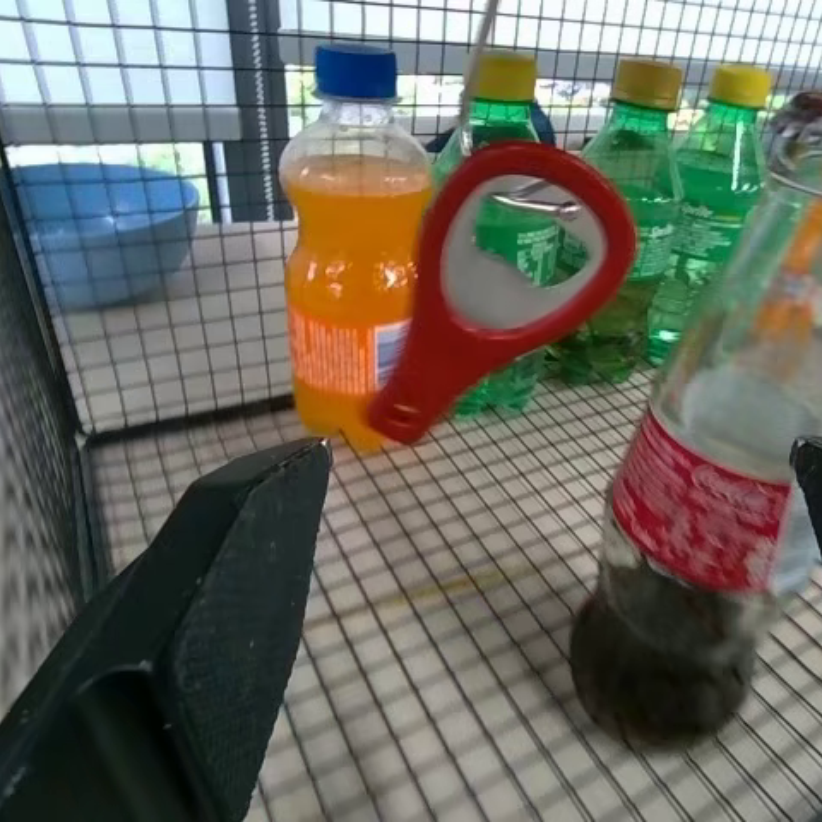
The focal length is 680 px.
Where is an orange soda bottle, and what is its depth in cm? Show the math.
Position in the image: (348, 256)
Opposite edges: (348, 44), (369, 450)
Size in pixels = sqrt((369 - 348)**2 + (450 - 44)**2) = 407 px
True size ~ 16.2 cm
Distance = focal length * true size / size in pixels = 680 * 16.2 / 407 = 27.1 cm
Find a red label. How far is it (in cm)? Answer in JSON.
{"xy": [702, 507], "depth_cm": 15.4}
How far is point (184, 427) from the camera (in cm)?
30.6
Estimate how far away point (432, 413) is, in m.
0.23
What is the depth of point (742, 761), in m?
0.20
